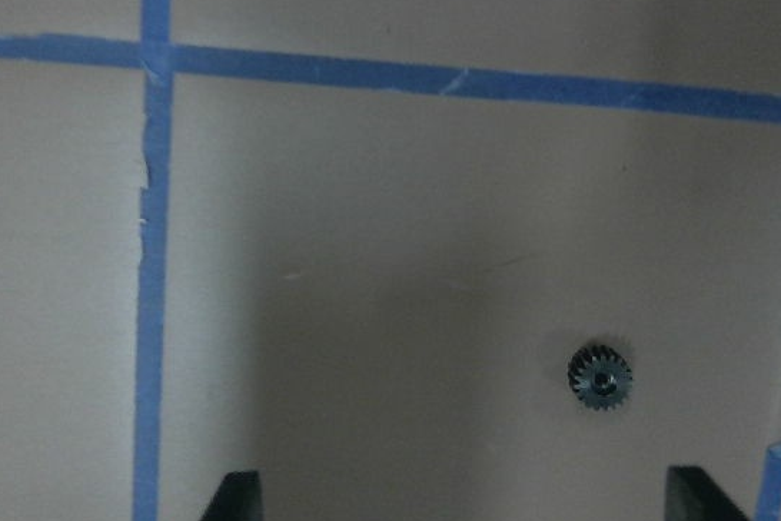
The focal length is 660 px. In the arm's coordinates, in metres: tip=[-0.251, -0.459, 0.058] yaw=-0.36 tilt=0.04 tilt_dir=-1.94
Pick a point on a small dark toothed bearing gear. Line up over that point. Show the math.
Small dark toothed bearing gear: pixel (600, 375)
Going straight down, the gripper lands at: (442, 361)
Error right in the picture ~ 0.057 m
Error up in the picture ~ -0.005 m
Picture right, in the arm's axes = (cos(yaw), sin(yaw)) = (cos(-0.36), sin(-0.36)) = (0.936, -0.352)
Picture up, in the arm's axes = (-sin(yaw), cos(yaw)) = (0.352, 0.936)
Move = error right * picture right + error up * picture up = 0.057 * (0.936, -0.352) + (-0.005) * (0.352, 0.936) = (0.052, -0.025) m
Goal = tip + move = (-0.251, -0.459) + (0.052, -0.025) = (-0.199, -0.484) m
Distance to move = sqrt(0.052**2 + (-0.025)**2) = 0.058 m
Lined up before the move (within 0.02 m)? 0.058 >= 0.02, so no
